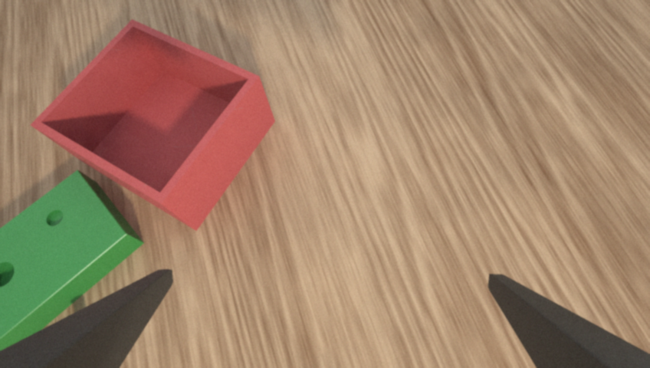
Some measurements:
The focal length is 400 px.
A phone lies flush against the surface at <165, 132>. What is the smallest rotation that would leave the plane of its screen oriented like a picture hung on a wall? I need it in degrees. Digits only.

90

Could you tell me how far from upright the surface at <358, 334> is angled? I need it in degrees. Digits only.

90

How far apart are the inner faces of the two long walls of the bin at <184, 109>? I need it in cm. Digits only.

9

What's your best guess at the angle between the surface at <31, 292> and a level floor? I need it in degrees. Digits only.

0

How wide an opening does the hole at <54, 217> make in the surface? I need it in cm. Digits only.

1

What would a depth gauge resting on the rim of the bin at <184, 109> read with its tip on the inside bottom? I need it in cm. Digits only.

5

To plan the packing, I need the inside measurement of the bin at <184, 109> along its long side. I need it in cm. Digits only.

10

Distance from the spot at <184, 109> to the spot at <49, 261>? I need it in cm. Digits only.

14

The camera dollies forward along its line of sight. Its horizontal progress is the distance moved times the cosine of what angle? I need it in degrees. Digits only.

66

